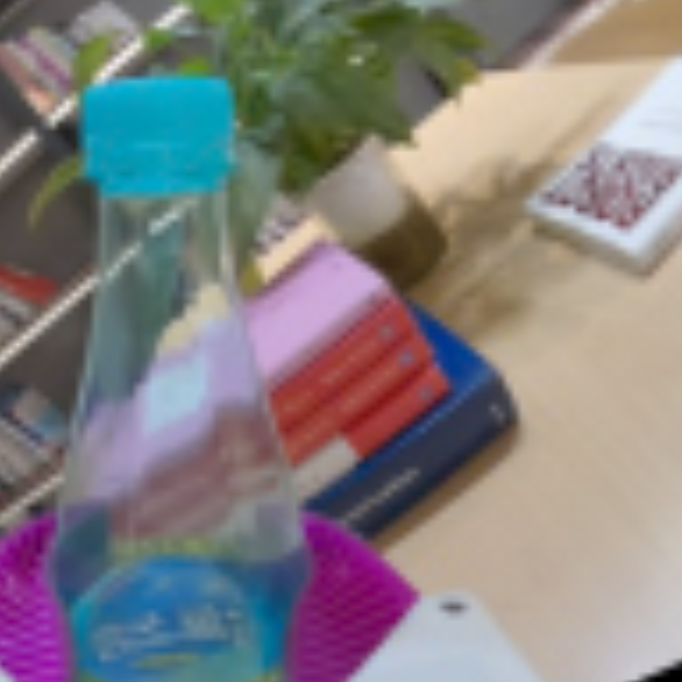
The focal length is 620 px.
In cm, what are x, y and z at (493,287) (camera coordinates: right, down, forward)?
(12.2, -3.8, 47.8)

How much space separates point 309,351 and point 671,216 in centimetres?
25.2

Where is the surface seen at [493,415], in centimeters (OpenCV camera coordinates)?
(8.7, 4.2, 33.8)

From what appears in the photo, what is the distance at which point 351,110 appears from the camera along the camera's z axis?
397 millimetres

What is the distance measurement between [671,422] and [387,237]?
1.086 ft

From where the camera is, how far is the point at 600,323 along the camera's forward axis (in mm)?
366

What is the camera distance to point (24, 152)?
1.447 m

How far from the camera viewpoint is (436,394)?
33.6 centimetres

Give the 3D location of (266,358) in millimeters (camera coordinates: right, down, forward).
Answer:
(-39, 10, 334)

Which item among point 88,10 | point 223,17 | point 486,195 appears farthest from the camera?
point 88,10

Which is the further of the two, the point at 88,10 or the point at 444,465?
the point at 88,10

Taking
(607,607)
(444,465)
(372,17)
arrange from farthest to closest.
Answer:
(372,17)
(444,465)
(607,607)

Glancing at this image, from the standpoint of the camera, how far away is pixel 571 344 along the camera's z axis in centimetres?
37.0

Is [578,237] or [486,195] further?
[486,195]

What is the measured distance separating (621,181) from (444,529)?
28.0cm

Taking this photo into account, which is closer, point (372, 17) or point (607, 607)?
point (607, 607)

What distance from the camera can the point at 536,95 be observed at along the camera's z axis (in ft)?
2.367

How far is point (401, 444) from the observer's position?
1.084ft

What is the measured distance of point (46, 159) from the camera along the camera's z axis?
1736 millimetres

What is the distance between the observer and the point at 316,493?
333 millimetres

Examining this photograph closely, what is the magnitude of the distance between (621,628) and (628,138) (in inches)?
15.10

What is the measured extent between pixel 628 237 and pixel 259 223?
0.836ft

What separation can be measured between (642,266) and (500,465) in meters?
0.153
